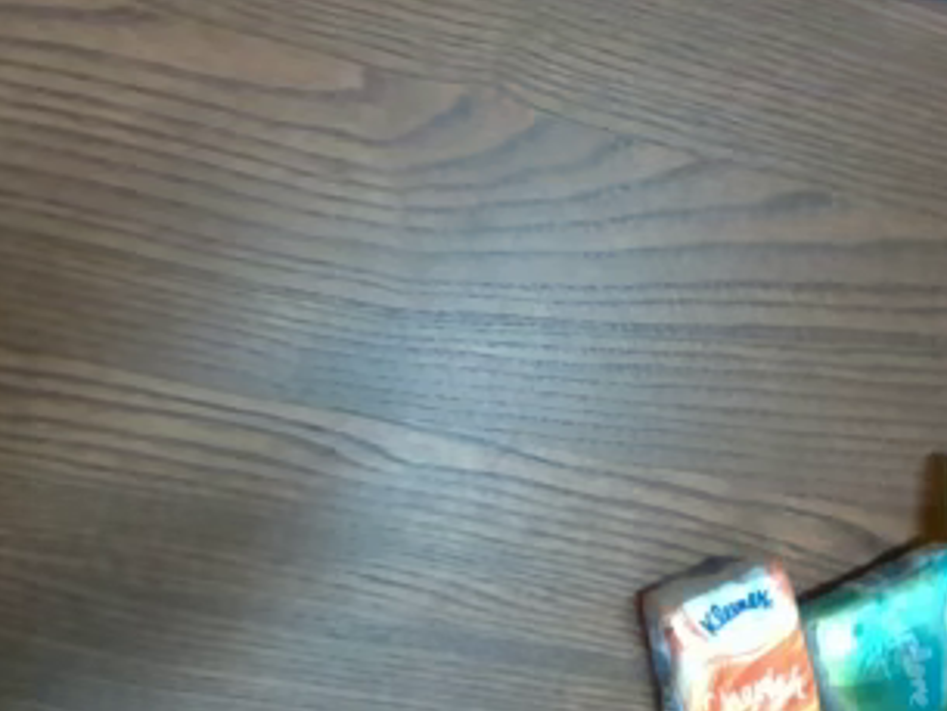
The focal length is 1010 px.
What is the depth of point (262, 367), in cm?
35.5
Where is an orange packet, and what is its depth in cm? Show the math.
Location: (721, 616)
Endpoints: (658, 691), (806, 654)
Span in the image = sqrt((806 - 658)^2 + (691 - 654)^2) = 153 px
Physical span ≈ 5.5 cm
Distance = focal length * physical span / span in the image = 1010 * 5.5 / 153 = 36.3 cm
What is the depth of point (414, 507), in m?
0.368
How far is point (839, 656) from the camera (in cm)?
37.5
